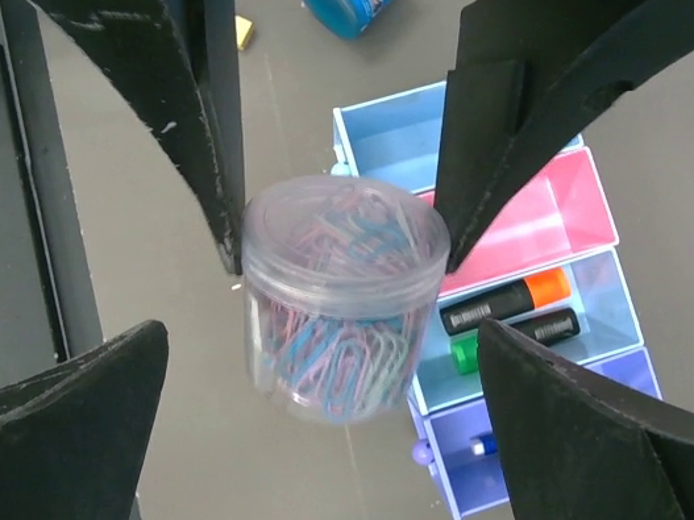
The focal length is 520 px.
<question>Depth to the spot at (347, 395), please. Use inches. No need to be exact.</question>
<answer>Approx. 6 in.</answer>
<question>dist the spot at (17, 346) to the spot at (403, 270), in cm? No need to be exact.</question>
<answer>Approx. 41 cm.</answer>
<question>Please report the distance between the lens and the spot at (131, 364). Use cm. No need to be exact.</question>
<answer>Approx. 12 cm.</answer>
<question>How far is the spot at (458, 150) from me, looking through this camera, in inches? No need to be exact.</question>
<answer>Approx. 6 in.</answer>
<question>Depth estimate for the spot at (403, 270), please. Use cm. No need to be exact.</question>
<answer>Approx. 13 cm.</answer>
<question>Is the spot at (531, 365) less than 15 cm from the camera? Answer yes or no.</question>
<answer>Yes.</answer>
